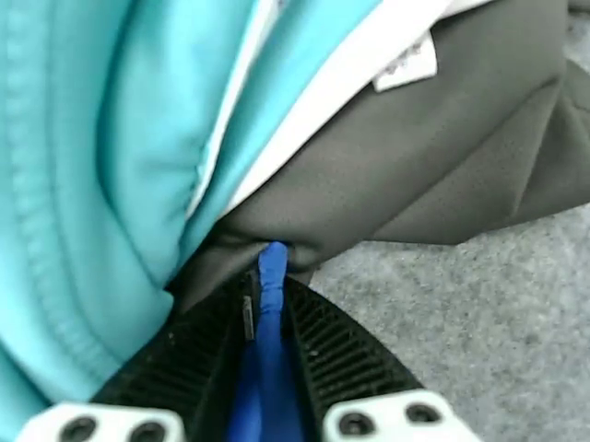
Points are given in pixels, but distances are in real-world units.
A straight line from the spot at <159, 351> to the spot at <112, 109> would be 5 cm long.
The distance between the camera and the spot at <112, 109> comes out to 7 cm.
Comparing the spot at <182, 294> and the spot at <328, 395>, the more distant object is the spot at <182, 294>.
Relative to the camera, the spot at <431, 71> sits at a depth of 9 cm.
